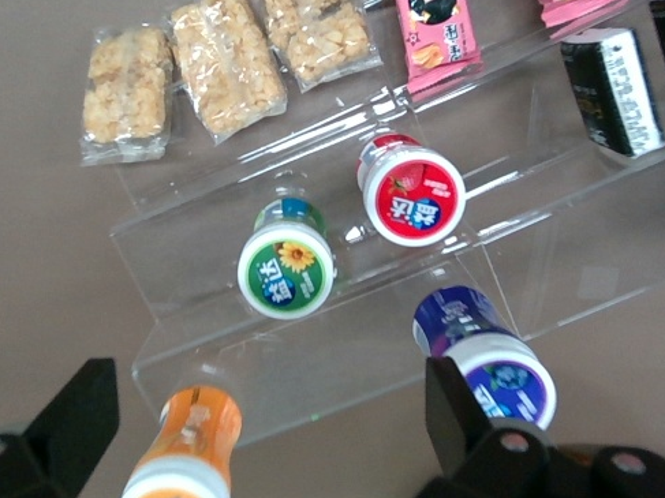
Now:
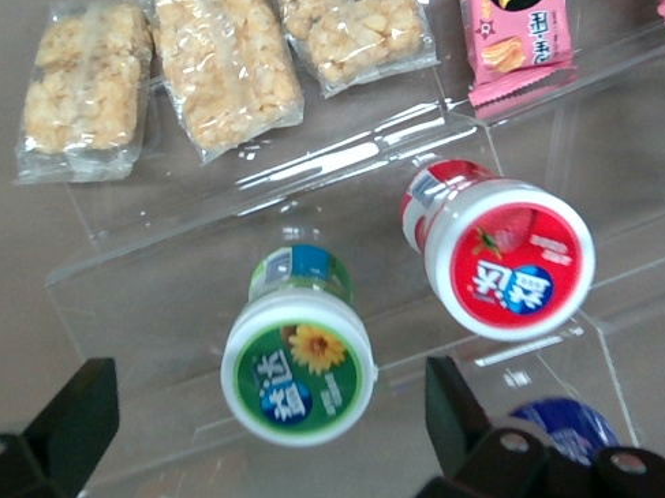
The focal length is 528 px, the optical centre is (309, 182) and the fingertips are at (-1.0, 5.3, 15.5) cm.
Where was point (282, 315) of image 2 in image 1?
[273, 236]
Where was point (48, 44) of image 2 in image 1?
[96, 62]
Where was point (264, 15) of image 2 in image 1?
[254, 34]
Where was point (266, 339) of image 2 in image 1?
[264, 251]
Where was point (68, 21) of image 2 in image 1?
[109, 43]
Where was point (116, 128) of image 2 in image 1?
[152, 122]
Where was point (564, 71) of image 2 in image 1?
[474, 65]
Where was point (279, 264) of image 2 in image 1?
[272, 209]
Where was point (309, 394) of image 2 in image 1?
[293, 286]
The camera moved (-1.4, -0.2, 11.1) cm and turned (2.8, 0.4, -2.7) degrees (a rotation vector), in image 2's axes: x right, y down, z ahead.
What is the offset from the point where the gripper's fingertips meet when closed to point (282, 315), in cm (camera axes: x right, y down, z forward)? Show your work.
In image 1: (273, 236)
Lens distortion: small
Corrected for the turn = (273, 236) rotated by (-2.8, -0.4, 2.7) degrees = (266, 260)
Shift in y = 260 - 315 = -55 px
Pixels from centre = 260 - 182 = 78 px
Depth = (focal length * move down - pixels from centre * move ahead) / shift = (528 * (-0.2) - 78 * 11.1) / (-55) = (-105.6 - 865.8) / (-55) = -971.4 / (-55) = 17.7 cm
Right of the camera = (x - centre x) * depth / focal length = (282 - 309) * 17.7 / 528 = -0.9 cm
Down from the camera = (y - centre y) * depth / focal length = (315 - 182) * 17.7 / 528 = 4.5 cm
Offset = (right, down, depth) - fingertips = (-0.9, 4.5, 17.7) - (-1.0, 5.3, 15.5) = (0.1, -0.8, 2.2) cm
Between the fingers? no
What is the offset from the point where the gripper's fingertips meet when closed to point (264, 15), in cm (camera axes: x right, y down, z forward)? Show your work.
In image 1: (254, 34)
Lens distortion: small
Corrected for the turn = (254, 34) rotated by (-2.8, -0.4, 2.7) degrees = (257, 59)
Shift in y = 59 - 15 = 44 px
Pixels from centre = 59 - 182 = -123 px
Depth = (focal length * move down - pixels from centre * move ahead) / shift = (528 * (-0.2) - (-123) * 11.1) / 44 = (-105.6 - (-1365.3)) / 44 = 1259.7 / 44 = 28.6 cm
Right of the camera = (x - centre x) * depth / focal length = (264 - 309) * 28.6 / 528 = -2.4 cm
Down from the camera = (y - centre y) * depth / focal length = (15 - 182) * 28.6 / 528 = -9.0 cm
Offset = (right, down, depth) - fingertips = (-2.4, -9.0, 28.6) - (-1.0, 5.3, 15.5) = (-1.4, -14.3, 13.1) cm
Between the fingers? no
